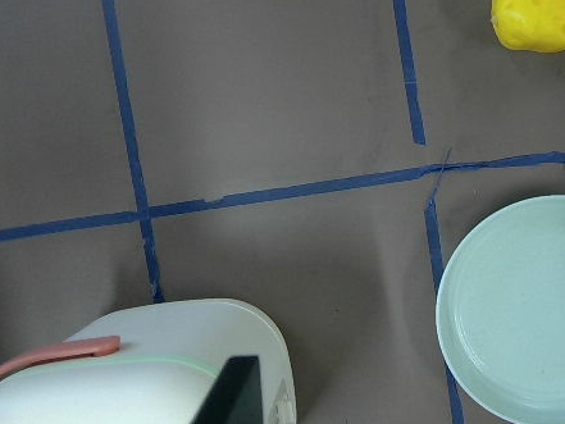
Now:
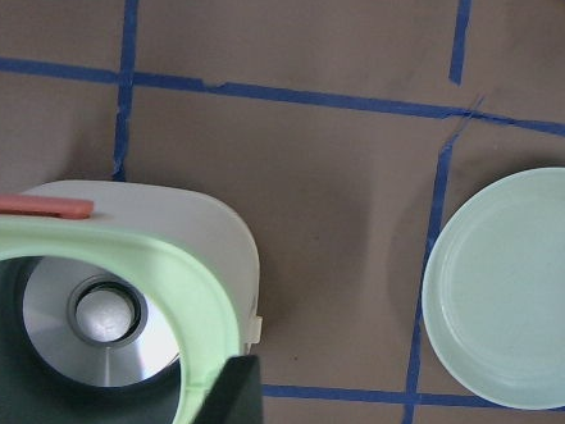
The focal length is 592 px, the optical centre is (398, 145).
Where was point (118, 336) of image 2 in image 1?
out of view
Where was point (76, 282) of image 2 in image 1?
hidden
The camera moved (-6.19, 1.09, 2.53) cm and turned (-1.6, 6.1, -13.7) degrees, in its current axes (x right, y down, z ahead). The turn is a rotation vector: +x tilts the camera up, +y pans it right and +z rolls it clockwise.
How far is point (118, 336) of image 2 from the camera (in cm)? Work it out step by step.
Same point in image 1: out of view, so can't triangulate
Estimated depth ≈ 44.5 cm
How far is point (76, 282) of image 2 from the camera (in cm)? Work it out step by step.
Same point in image 1: hidden, so can't triangulate
Estimated depth ≈ 43.7 cm
